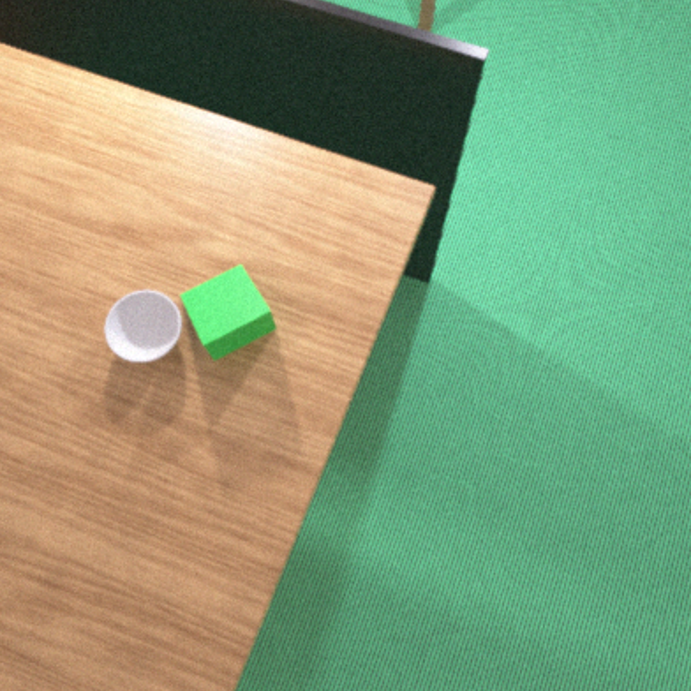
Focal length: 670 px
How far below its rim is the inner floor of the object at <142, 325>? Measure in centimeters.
3.7 cm
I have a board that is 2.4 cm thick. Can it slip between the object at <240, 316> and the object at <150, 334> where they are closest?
nope
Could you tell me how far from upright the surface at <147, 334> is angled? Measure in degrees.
90°
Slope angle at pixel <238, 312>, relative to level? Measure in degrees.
31°
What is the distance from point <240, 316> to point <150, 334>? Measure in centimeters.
16.9 cm
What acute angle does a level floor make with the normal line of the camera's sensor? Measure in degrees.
71°
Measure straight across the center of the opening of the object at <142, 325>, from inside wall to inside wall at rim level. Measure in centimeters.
11.3 cm
